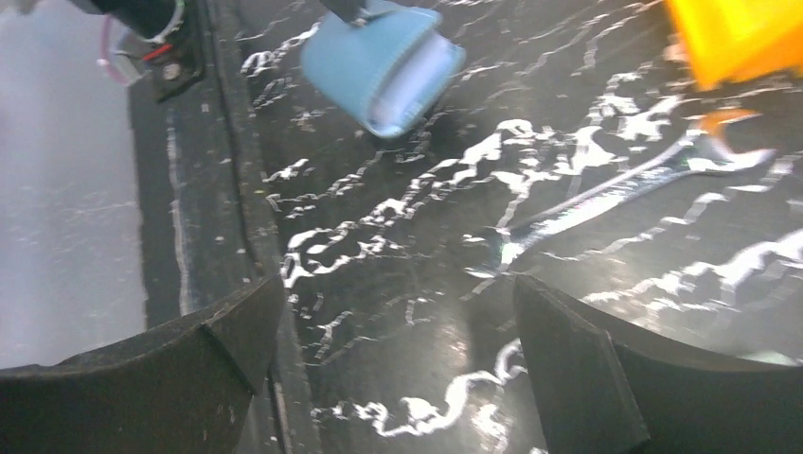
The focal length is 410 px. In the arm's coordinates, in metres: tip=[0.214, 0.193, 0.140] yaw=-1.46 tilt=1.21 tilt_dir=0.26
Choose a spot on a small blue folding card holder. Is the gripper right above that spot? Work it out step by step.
Small blue folding card holder: at (380, 65)
Spot straight below the gripper: (471, 316)
Gap right in the picture ≈ -0.022 m
Gap up in the picture ≈ 0.127 m
Picture right, in the arm's axes = (cos(yaw), sin(yaw)) = (cos(-1.46), sin(-1.46)) = (0.111, -0.994)
Picture up, in the arm's axes = (-sin(yaw), cos(yaw)) = (0.994, 0.111)
Move = gap right × picture right + gap up × picture up = -0.022 × (0.111, -0.994) + 0.127 × (0.994, 0.111) = (0.124, 0.036) m
Target = tip + move = (0.214, 0.193) + (0.124, 0.036) = (0.338, 0.229) m
Distance to move = √(0.124² + 0.036²) = 0.129 m
Lined up (within 0.02 m)? 0.129 ≥ 0.02, so no
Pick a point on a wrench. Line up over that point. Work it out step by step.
Wrench: at (701, 153)
Spot straight below the gripper: (471, 316)
Gap right in the picture ≈ 0.141 m
Gap up in the picture ≈ 0.085 m
Picture right, in the arm's axes = (cos(yaw), sin(yaw)) = (cos(-1.46), sin(-1.46)) = (0.111, -0.994)
Picture up, in the arm's axes = (-sin(yaw), cos(yaw)) = (0.994, 0.111)
Move = gap right × picture right + gap up × picture up = 0.141 × (0.111, -0.994) + 0.085 × (0.994, 0.111) = (0.100, -0.131) m
Target = tip + move = (0.214, 0.193) + (0.100, -0.131) = (0.314, 0.062) m
Distance to move = √(0.100² + (-0.131)²) = 0.165 m
Lined up before moving (within 0.02 m)? 0.165 ≥ 0.02, so no
